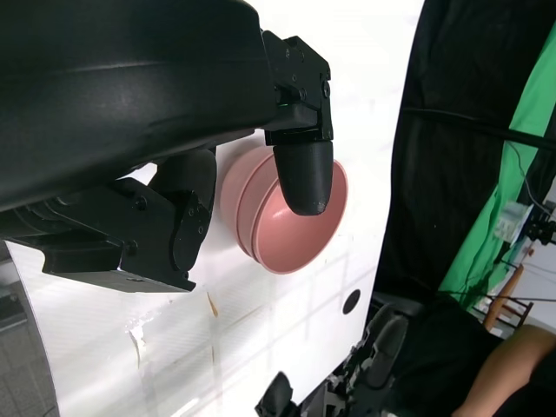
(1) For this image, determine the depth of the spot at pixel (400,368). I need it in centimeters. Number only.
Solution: 90.2
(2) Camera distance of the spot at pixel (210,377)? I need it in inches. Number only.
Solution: 18.2
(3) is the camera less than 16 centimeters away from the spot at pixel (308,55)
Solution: Yes
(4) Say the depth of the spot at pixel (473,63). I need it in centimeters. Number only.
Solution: 74.3
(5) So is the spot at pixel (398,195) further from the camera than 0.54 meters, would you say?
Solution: Yes
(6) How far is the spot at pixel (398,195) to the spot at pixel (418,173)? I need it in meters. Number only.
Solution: 0.094
